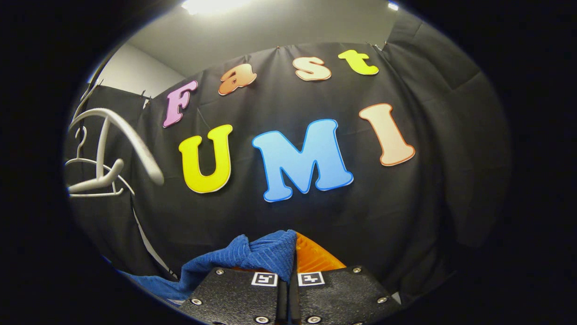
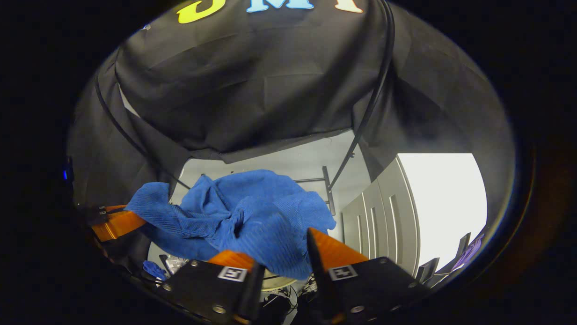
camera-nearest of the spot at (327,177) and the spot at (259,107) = the spot at (259,107)
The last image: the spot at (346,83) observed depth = 72.9 centimetres
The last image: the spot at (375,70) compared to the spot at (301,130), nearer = the spot at (375,70)
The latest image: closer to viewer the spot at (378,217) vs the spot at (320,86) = the spot at (378,217)
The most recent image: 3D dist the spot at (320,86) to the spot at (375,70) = 39.7 centimetres
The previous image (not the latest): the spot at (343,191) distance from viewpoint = 49.3 centimetres
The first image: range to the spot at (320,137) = 54.4 centimetres
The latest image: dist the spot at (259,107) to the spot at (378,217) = 82.5 centimetres
